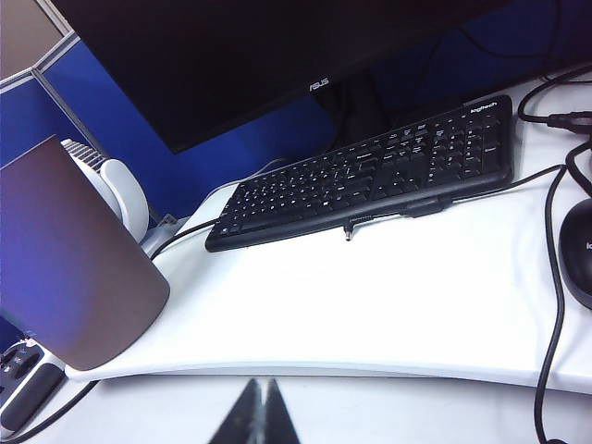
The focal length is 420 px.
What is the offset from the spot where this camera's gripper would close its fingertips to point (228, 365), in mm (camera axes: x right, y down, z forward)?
(-66, 111, 334)

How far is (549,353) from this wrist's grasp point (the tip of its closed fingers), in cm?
22.5

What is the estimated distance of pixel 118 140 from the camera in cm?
95.4

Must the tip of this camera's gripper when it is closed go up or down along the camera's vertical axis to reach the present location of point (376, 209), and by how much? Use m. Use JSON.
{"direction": "up", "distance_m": 0.050}

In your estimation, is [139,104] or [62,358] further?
[139,104]

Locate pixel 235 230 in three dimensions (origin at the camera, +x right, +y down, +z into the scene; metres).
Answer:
(-0.096, 0.015, 0.609)

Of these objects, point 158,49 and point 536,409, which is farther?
point 158,49

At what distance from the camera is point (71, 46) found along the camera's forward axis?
84.2 cm

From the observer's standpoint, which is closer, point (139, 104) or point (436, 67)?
point (436, 67)

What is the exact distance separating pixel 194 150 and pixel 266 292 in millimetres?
494

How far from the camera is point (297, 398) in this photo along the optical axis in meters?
0.40

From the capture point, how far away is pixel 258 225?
22.92 inches

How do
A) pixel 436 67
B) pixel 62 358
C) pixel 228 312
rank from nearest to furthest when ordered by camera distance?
1. pixel 228 312
2. pixel 62 358
3. pixel 436 67

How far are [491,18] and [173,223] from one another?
791mm

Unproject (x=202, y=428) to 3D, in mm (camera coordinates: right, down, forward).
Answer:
(-102, 215, 436)

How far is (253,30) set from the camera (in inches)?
20.25

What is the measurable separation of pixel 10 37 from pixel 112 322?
1966 mm

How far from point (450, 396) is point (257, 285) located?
0.817 ft

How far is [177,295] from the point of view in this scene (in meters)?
0.59

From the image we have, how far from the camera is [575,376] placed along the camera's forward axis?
24.3 cm

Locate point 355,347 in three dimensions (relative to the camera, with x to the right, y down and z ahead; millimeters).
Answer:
(45, 105, 348)

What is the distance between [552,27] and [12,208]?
2.160ft

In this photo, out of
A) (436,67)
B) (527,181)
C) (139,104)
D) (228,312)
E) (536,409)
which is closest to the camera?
(536,409)

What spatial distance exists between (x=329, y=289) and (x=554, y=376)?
214 millimetres

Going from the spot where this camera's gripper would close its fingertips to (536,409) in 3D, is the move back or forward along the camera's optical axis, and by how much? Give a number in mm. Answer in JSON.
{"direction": "forward", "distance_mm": 151}

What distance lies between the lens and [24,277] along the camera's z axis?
1.516 ft

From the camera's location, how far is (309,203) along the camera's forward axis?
1.791 feet
